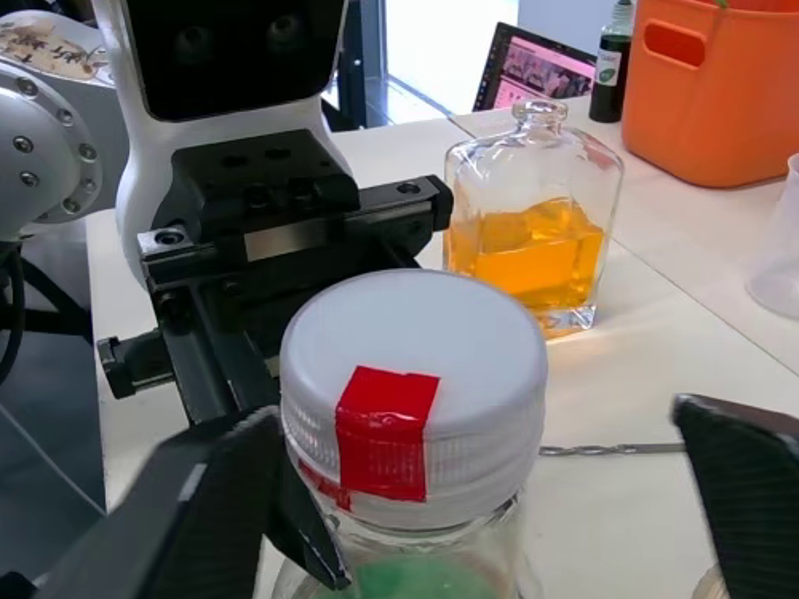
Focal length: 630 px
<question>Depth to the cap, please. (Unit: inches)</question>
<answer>2.8 inches</answer>
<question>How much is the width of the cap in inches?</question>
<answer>1.2 inches</answer>
